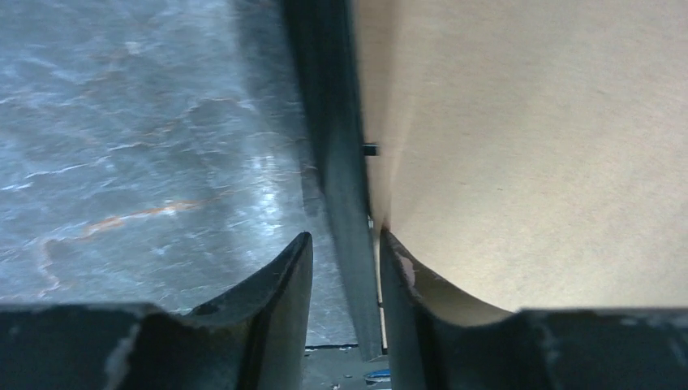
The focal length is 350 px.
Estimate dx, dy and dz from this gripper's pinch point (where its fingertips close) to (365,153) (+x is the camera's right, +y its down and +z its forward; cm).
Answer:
(0.8, -3.4, -2.4)

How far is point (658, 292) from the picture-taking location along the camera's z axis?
237mm

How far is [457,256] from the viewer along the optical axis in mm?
183

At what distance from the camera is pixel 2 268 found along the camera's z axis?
0.533 feet

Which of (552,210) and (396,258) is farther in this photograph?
(552,210)

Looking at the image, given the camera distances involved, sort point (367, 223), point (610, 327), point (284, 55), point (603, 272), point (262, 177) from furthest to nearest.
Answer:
point (603, 272)
point (367, 223)
point (262, 177)
point (284, 55)
point (610, 327)

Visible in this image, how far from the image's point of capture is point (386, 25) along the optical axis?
0.308 feet

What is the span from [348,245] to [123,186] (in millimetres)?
95

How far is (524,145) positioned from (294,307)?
100 millimetres

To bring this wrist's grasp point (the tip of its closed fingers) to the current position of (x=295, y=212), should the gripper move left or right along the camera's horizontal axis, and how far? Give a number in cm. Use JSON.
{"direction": "left", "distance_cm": 2.1}

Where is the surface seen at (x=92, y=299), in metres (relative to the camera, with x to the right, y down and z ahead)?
(-0.141, 0.056, 0.189)

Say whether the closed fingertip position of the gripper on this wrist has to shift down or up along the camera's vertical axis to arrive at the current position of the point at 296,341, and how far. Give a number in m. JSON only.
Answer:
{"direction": "down", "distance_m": 0.023}

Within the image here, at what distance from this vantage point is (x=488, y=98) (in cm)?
11.4

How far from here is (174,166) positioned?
126 mm

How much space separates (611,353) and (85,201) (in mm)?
164

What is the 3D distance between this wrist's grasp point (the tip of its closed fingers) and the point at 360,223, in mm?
11

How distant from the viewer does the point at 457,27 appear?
0.096m

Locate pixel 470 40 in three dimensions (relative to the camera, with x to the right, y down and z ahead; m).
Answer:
(0.034, -0.044, 0.099)

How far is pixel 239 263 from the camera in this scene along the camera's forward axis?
17.5 cm

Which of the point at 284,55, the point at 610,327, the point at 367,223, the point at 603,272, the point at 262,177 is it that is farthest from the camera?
the point at 603,272

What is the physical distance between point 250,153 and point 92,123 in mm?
49

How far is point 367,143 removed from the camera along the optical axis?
0.123 metres

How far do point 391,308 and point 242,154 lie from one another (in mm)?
72

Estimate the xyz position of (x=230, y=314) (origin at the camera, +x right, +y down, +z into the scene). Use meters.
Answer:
(-0.024, 0.023, 0.069)

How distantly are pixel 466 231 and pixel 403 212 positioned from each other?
0.037 m

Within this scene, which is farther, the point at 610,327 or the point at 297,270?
the point at 297,270

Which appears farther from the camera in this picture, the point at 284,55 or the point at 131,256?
the point at 131,256
